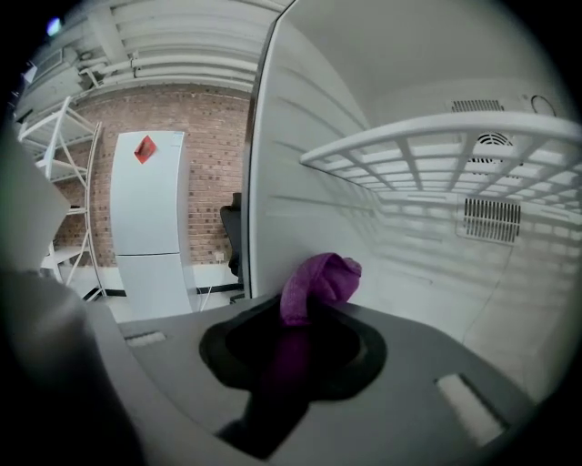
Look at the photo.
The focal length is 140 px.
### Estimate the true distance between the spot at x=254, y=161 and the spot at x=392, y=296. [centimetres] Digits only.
26.6

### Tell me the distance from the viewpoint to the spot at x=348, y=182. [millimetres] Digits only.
144

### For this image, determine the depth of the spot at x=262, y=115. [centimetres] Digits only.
7.9

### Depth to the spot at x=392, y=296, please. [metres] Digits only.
0.187

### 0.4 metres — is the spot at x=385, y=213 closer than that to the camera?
yes

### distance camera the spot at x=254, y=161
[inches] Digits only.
3.3

